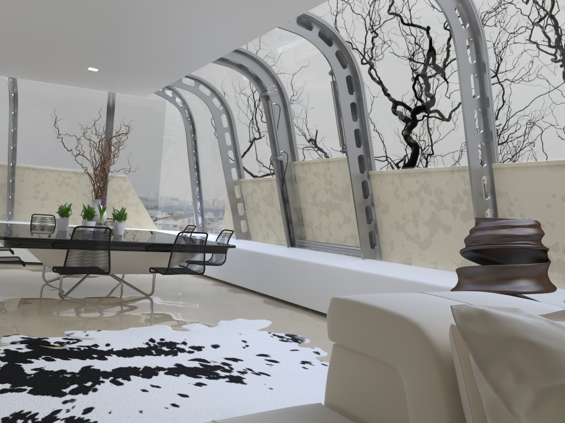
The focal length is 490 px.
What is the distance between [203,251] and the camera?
5242 mm

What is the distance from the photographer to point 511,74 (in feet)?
13.3

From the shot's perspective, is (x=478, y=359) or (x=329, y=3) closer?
(x=478, y=359)

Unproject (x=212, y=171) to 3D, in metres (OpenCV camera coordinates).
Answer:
(-1.31, -0.74, 9.10)

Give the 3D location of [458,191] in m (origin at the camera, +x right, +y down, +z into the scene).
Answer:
(1.67, -0.19, 4.63)

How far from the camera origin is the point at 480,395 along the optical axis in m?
1.27

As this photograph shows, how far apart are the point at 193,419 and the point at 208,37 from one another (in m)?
3.73

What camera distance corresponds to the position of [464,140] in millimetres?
4543

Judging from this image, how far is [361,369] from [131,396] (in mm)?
1750

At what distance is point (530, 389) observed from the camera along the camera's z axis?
1124mm

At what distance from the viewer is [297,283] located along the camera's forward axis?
244 inches

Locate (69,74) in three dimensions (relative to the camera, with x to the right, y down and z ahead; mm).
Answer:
(-2940, -1903, 6764)

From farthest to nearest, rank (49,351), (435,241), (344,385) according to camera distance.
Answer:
(435,241) → (49,351) → (344,385)

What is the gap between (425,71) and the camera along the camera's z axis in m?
4.74

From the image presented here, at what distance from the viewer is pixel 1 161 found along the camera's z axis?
8535mm

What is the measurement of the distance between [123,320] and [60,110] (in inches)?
207

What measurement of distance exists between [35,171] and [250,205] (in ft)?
12.9

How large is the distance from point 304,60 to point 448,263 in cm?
293

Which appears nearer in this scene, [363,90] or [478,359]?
[478,359]

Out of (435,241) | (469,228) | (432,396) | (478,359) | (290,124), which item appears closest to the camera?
(478,359)

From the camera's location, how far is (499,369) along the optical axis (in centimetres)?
118

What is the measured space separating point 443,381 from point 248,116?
6.63 meters

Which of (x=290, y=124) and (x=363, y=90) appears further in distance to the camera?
(x=290, y=124)
